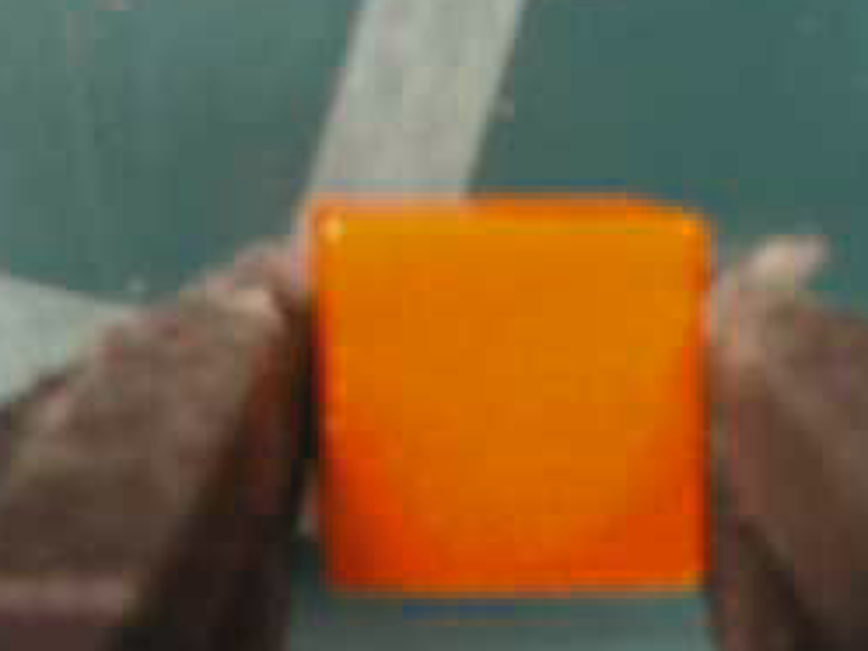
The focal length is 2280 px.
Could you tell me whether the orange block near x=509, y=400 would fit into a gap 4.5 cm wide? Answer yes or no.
yes
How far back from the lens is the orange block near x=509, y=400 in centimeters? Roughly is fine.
15
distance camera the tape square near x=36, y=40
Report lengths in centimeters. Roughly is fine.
16
